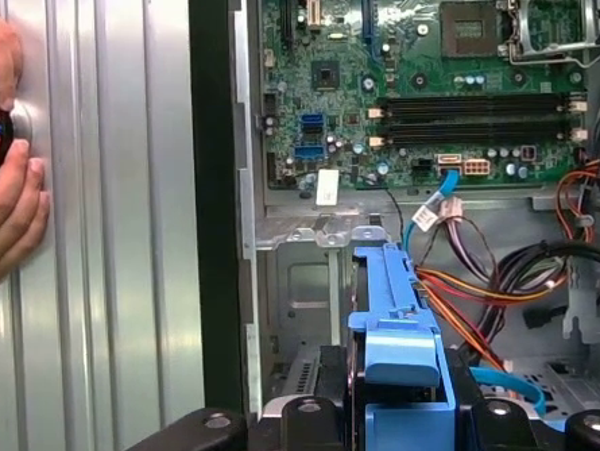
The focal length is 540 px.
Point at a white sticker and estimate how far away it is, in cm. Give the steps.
Location: (328, 178)
Edges: (326, 205), (328, 168)
Apparent size = sqrt((328 - 326)^2 + (205 - 168)^2) = 37 px
Physical size: about 2.5 cm
Distance from the camera = focal length * physical size / apparent size = 540 * 2.5 / 37 = 36.5 cm
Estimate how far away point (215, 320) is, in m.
0.254
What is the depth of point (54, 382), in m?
0.431
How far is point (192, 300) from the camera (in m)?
0.428
